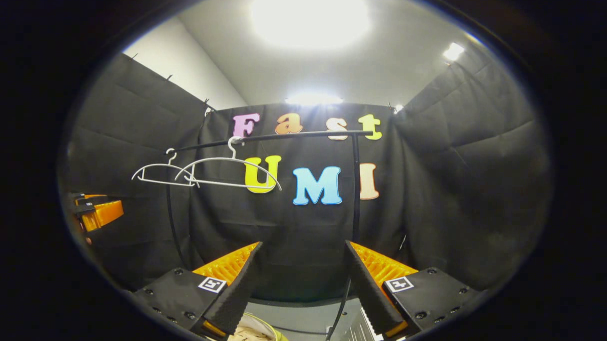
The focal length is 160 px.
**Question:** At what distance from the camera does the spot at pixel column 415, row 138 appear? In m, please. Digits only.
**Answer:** 0.904

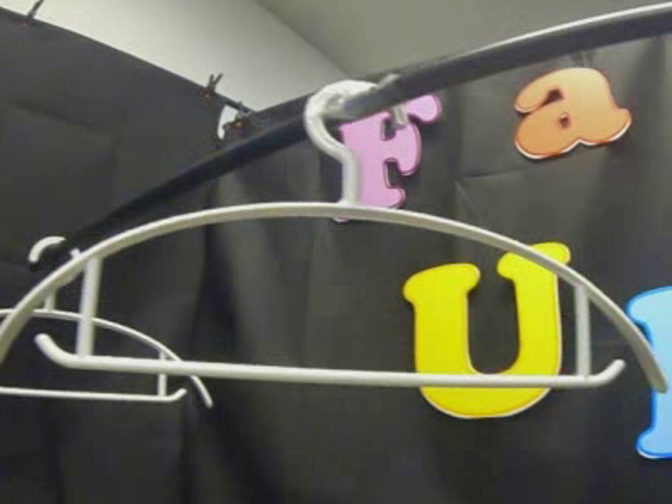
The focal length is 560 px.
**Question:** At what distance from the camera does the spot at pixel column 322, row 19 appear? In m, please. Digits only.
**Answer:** 2.802

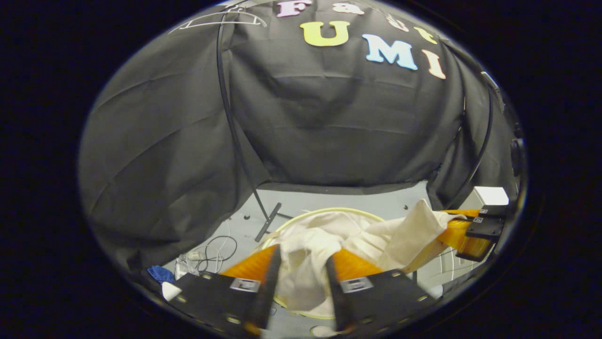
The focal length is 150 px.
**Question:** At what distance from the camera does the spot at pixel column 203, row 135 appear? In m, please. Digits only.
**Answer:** 0.721

